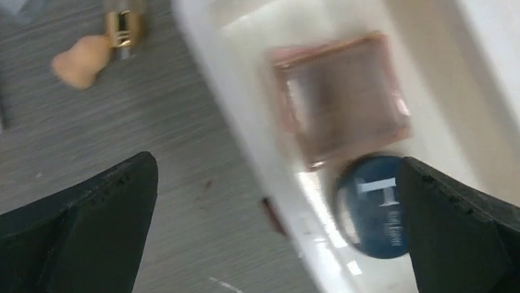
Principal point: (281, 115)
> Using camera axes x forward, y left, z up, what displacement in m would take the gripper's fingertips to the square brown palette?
(0.087, -0.037, 0.027)
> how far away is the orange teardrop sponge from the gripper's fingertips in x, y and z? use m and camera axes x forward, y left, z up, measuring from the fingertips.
(0.213, 0.179, 0.065)
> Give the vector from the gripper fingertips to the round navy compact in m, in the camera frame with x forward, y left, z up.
(0.088, -0.055, -0.036)
